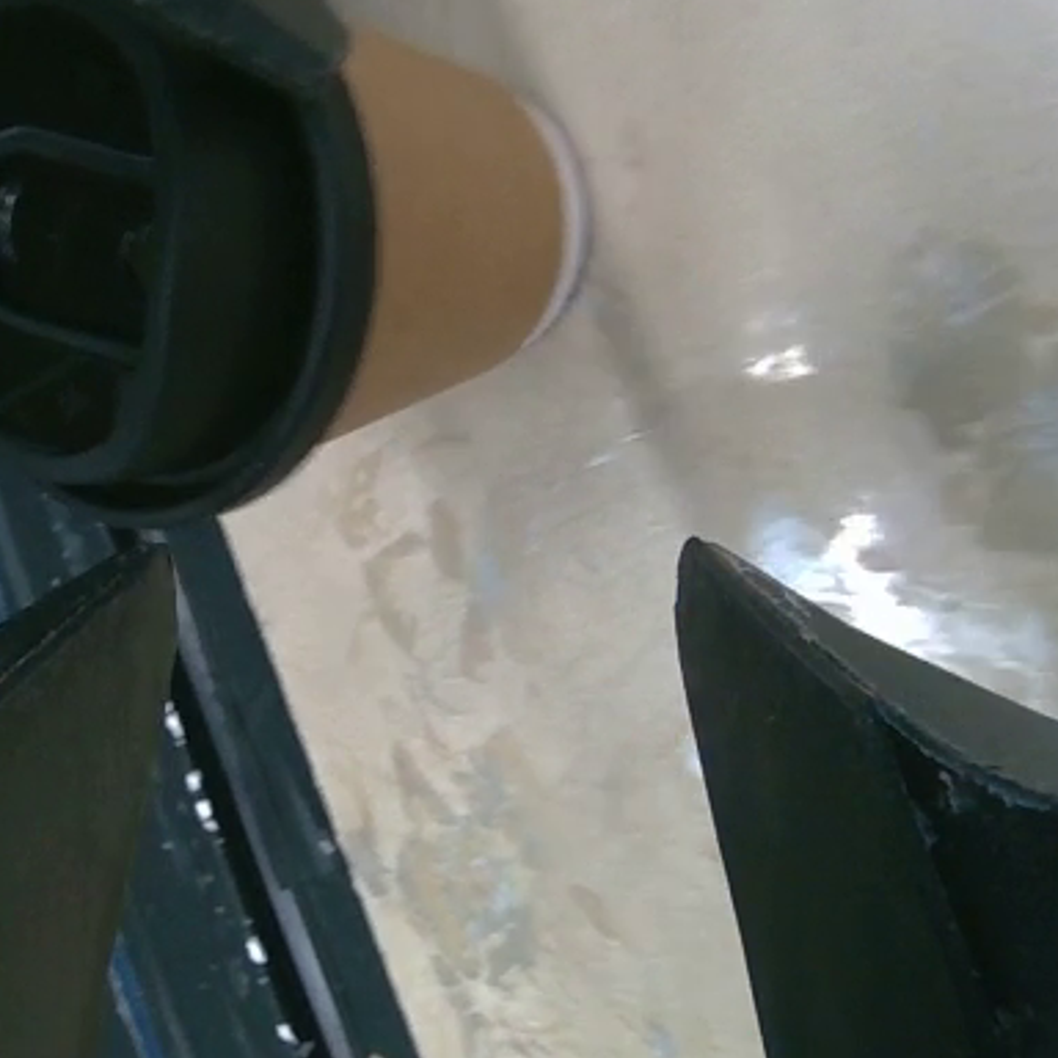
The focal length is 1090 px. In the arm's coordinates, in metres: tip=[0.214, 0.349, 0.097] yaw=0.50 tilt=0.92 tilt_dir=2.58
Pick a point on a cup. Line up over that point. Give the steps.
Cup: pixel (450, 227)
Where the gripper would land: (658, 485)
Offset right in the image: about -0.008 m
Offset up in the image: about 0.048 m
Image right, in the arm's axes = (cos(yaw), sin(yaw)) = (cos(0.50), sin(0.50)) = (0.878, 0.479)
Image up, in the arm's axes = (-sin(yaw), cos(yaw)) = (-0.479, 0.878)
Move = offset right * image right + offset up * image up = -0.008 * (0.878, 0.479) + 0.048 * (-0.479, 0.878) = (-0.030, 0.038) m
Goal = tip + move = (0.214, 0.349) + (-0.030, 0.038) = (0.184, 0.387) m
Distance to move = sqrt((-0.030)^2 + 0.038^2) = 0.048 m
Already lined up (within 0.02 m)? 0.048 >= 0.02, so no
